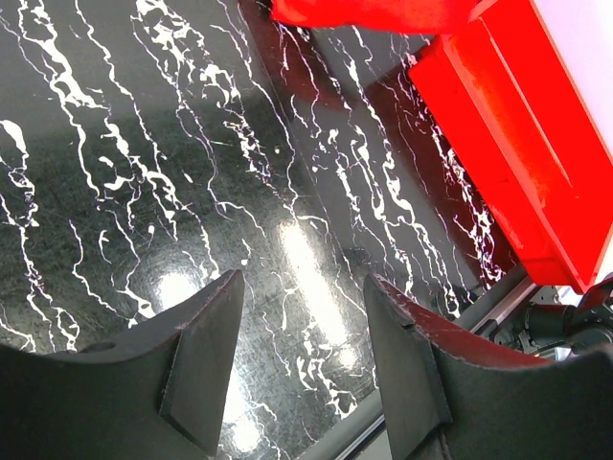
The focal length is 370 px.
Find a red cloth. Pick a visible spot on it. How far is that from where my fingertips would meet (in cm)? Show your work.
Where the fingertips would meet: pixel (303, 282), depth ≈ 14.9 cm
Red cloth: pixel (405, 16), depth ≈ 38.2 cm
Ahead = object depth − fingertip depth = 38.2 − 14.9 = 23.3 cm
Right of the fingertips ≈ 10.3 cm
Down from the fingertips ≈ -24.3 cm
Total distance = √(ahead² + right² + down²) = √(23.3² + 10.3² + (-24.3)²) = 35.2 cm
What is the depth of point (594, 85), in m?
0.66
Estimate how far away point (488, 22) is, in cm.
65.1
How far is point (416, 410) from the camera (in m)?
0.08
